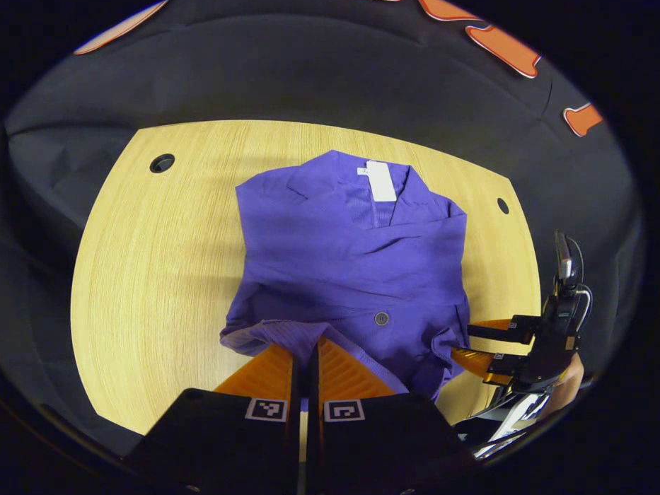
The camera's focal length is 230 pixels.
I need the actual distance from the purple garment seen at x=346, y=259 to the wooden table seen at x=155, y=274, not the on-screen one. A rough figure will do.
~0.32 metres
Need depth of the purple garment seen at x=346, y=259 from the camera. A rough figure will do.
~0.35 metres
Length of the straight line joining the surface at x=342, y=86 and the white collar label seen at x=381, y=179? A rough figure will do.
~0.23 metres
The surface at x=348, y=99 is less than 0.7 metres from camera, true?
Yep
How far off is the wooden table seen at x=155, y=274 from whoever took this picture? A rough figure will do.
~0.29 metres
